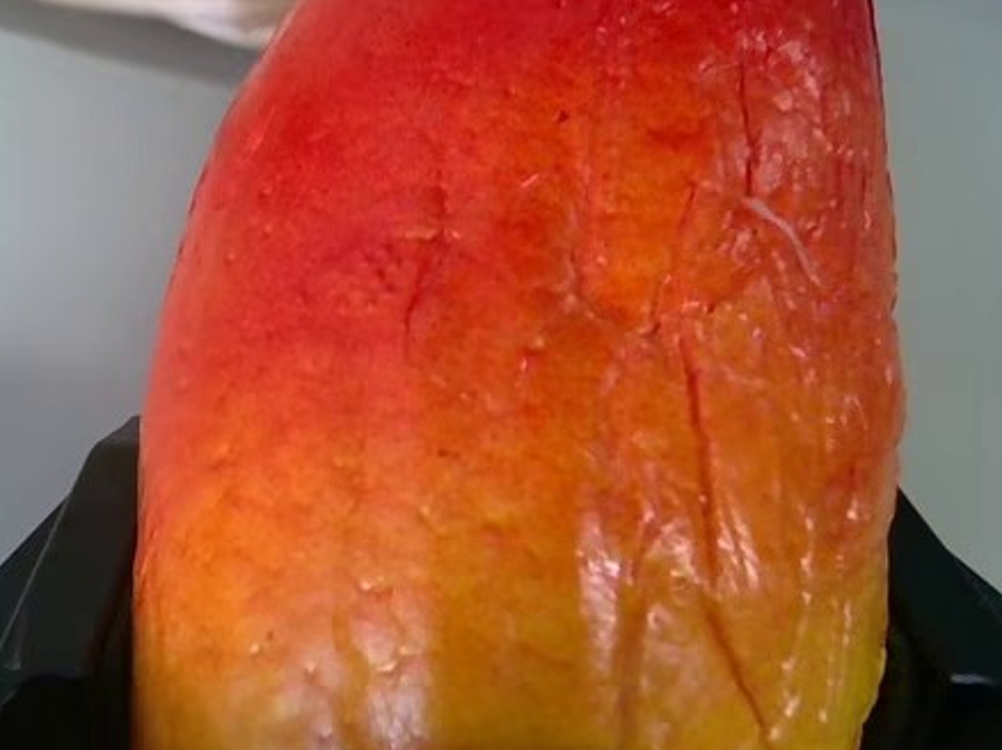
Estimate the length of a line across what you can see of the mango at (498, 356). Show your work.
Actual size ≈ 5.2 cm
Edges: (154, 356), (900, 356)
Apparent size = 900 - 154 = 746 px
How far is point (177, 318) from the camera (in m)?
0.07
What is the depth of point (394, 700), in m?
0.05
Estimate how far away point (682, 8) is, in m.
0.06
